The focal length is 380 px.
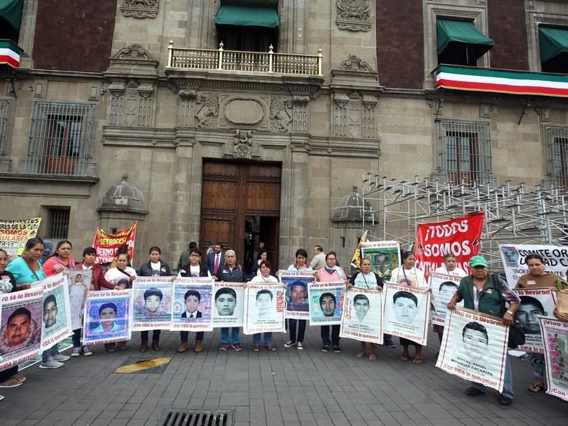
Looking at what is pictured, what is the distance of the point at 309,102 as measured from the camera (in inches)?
632

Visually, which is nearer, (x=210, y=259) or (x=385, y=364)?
(x=385, y=364)

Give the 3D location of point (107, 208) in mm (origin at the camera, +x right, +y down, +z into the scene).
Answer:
(-6777, -191, 14160)

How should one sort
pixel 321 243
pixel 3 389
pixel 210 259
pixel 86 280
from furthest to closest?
1. pixel 321 243
2. pixel 210 259
3. pixel 86 280
4. pixel 3 389

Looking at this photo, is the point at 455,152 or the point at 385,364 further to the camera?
the point at 455,152

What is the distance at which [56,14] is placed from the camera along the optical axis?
53.4 feet

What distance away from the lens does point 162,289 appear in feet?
24.5

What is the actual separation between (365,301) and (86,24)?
16736 millimetres

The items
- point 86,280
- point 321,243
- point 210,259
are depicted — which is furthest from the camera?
point 321,243

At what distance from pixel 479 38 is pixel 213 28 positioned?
11658mm

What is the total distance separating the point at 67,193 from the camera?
49.4ft

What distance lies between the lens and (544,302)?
19.6ft

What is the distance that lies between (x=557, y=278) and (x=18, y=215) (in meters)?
17.4

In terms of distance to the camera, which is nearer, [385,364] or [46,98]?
[385,364]

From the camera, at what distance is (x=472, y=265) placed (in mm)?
5975

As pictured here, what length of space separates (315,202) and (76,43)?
41.0 feet

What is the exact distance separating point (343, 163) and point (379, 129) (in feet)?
7.57

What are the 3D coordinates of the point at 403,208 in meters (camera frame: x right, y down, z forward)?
(5.05, -0.21, 16.02)

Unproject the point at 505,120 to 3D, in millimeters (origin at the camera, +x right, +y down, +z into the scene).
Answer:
(10060, -4192, 17413)

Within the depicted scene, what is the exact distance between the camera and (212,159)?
1564 cm

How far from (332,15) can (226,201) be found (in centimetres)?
970

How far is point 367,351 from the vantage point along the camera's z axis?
8056mm

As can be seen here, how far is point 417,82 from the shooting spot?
17.0m
